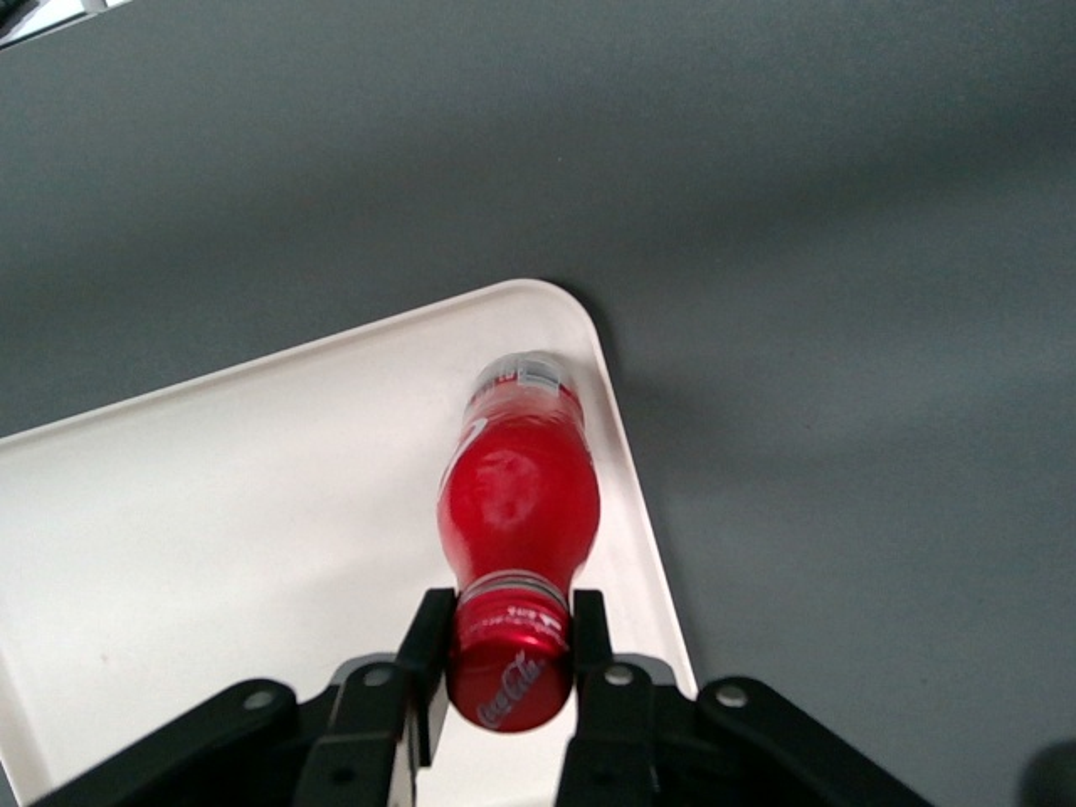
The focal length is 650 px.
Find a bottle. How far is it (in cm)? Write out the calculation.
Pixel: (518, 505)
Edge pixels: (443, 546), (592, 546)
Span in the image = 592 - 443 = 149 px
Actual span ~ 4.2 cm
Distance from the camera = focal length * actual span / span in the image = 650 * 4.2 / 149 = 18.3 cm
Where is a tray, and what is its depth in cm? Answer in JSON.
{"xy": [221, 523], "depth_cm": 32.9}
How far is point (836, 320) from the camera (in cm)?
29.0
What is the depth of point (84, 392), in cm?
32.5
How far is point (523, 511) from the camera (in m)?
0.172
